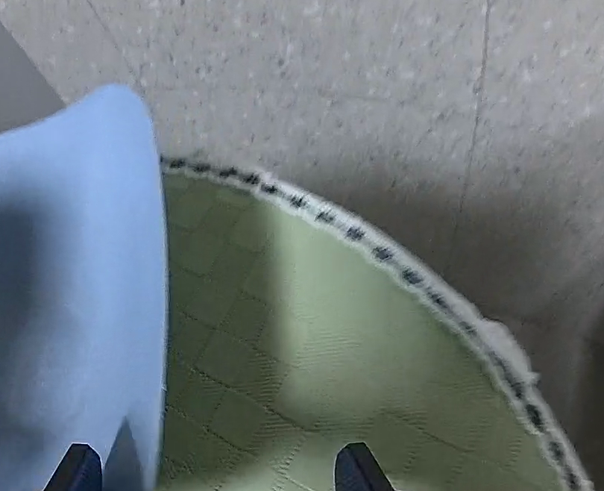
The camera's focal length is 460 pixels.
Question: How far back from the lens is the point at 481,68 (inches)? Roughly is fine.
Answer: 22 in

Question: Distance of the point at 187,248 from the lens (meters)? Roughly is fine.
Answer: 0.17 m

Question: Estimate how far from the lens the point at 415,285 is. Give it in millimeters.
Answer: 144 mm

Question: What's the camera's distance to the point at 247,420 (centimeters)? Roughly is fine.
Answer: 13 cm

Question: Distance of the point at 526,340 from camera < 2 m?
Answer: Yes

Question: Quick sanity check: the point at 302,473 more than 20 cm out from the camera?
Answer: No

